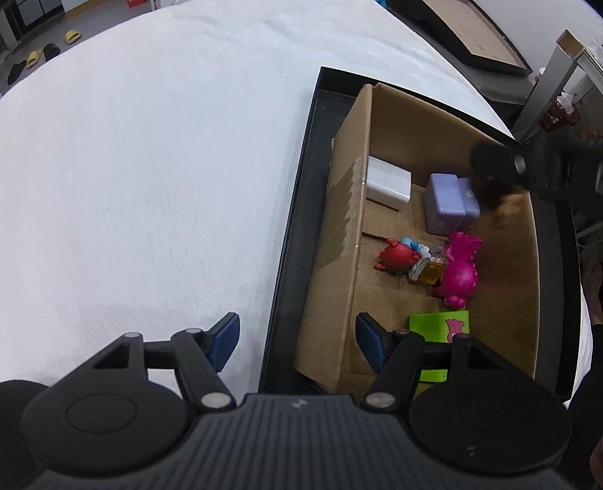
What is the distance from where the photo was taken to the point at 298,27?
0.342 m

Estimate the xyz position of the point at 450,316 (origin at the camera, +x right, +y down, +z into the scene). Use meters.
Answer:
(0.104, 0.044, 0.167)

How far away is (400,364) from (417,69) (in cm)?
44.0

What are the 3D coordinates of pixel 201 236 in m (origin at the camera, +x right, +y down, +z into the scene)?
(-0.079, -0.012, 0.220)

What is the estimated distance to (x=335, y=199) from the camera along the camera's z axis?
0.179 m

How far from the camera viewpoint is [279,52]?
0.312 metres

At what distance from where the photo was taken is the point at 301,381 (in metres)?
0.195

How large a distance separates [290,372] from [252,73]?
325 millimetres

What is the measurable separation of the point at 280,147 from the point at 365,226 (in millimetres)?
111

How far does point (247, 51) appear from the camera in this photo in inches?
12.07

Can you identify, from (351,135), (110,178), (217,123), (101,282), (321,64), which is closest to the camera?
(351,135)

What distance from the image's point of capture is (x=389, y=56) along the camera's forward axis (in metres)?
0.342

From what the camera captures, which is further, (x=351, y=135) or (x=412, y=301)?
(x=412, y=301)

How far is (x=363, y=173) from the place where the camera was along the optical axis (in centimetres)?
13.9

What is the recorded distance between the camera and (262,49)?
1.021ft

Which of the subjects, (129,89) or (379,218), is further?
(129,89)

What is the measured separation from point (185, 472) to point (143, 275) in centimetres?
19.9

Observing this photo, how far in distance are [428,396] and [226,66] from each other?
37.8 cm

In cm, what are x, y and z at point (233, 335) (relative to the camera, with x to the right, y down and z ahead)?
(-3.0, 3.9, 12.6)

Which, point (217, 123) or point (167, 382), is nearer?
point (167, 382)

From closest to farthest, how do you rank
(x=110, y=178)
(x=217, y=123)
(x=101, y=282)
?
(x=101, y=282), (x=110, y=178), (x=217, y=123)

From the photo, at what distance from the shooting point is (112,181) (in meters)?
0.225

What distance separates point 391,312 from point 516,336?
10.6 centimetres
